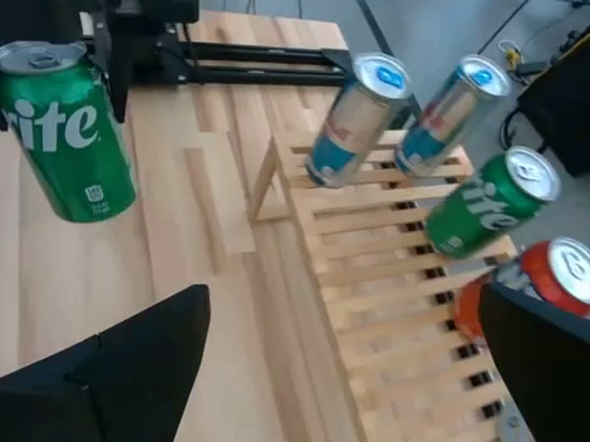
If someone accidentally deleted half the image and the green can located at (50, 87) survived, which half went, right or left? right
In a photo editor, should I drag the orange can located at (557, 271) left or right to bring it horizontally closer to the green can located at (50, 87)? left
Which way should a virtual pan shift the view, right or left, so that the orange can located at (557, 271) drifts toward the edge? left
